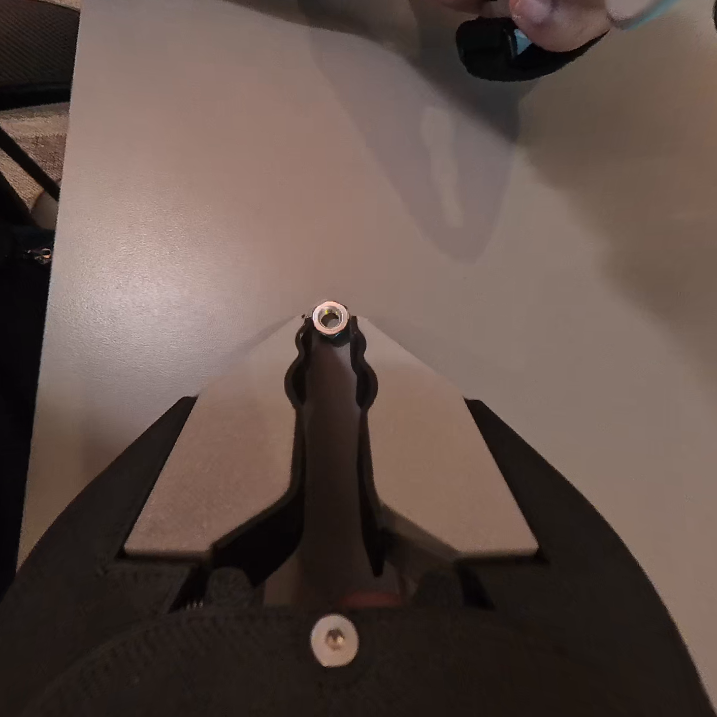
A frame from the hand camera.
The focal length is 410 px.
**Question:** Could you estimate how far the surface at (212, 378) is from the camera, in inches?
**Answer:** 5.9 inches

**Question:** Please report the distance between the lens and the surface at (32, 396). I need it in inches.
**Answer:** 8.4 inches

**Question:** From this vantage point, how far off is the surface at (26, 69), in inches?
**Answer:** 10.0 inches

**Question:** What is the depth value of the surface at (627, 126), in inches?
**Answer:** 7.3 inches

**Question:** I need to know if the surface at (446, 334) is closer than 9.5 inches to the camera. True or false?
**Answer:** true

